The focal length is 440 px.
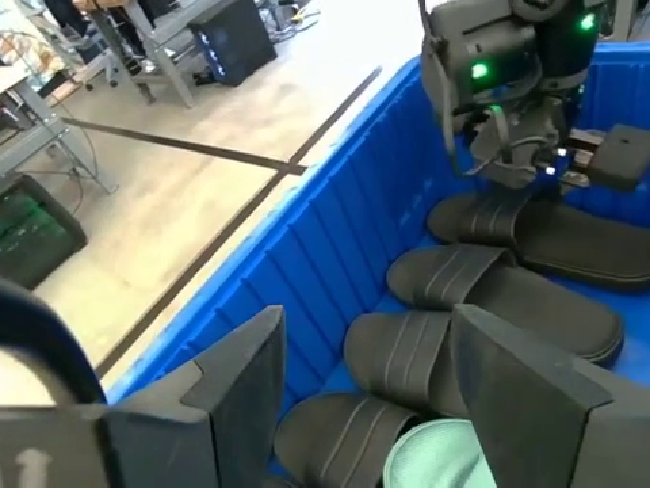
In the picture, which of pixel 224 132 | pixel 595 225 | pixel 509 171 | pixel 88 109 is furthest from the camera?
pixel 88 109

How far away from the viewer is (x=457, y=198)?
550 mm

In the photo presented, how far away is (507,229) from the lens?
46.8 cm

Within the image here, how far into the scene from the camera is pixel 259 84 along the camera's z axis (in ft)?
10.456

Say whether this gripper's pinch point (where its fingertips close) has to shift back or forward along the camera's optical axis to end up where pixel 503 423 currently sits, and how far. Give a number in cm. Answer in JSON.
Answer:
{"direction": "back", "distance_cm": 3.0}

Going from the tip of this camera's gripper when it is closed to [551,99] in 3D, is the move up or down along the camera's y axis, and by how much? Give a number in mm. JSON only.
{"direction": "up", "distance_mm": 133}

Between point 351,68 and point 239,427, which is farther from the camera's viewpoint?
point 351,68

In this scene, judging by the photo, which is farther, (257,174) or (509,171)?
(257,174)

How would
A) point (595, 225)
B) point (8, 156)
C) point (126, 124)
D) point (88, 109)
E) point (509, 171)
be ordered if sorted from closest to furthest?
point (509, 171) < point (595, 225) < point (8, 156) < point (126, 124) < point (88, 109)

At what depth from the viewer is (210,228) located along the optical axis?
2188mm

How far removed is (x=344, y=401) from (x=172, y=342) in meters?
0.171

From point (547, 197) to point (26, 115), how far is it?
9.442ft

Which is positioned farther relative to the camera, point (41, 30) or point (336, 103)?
point (41, 30)

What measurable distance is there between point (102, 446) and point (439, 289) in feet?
1.412

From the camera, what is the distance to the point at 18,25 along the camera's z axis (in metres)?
4.126

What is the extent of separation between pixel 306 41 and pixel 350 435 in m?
3.547

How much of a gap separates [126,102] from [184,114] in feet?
3.149

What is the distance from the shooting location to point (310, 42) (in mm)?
3396

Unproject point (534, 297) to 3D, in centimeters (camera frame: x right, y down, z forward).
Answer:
(20.6, 5.3, 42.6)

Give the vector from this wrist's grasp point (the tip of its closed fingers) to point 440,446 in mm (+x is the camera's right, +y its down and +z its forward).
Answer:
(75, 132, 216)

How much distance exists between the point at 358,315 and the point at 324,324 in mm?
60

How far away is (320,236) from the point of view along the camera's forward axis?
41.6 centimetres

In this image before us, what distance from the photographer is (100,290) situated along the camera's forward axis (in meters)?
2.148

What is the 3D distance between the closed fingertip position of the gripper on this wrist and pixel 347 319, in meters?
0.377

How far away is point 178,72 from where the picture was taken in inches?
126.64

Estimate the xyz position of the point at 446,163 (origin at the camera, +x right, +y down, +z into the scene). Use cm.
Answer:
(16.0, -10.6, 57.6)

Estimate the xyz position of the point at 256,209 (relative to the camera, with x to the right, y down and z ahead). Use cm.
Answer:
(-33.6, -16.9, 216.9)
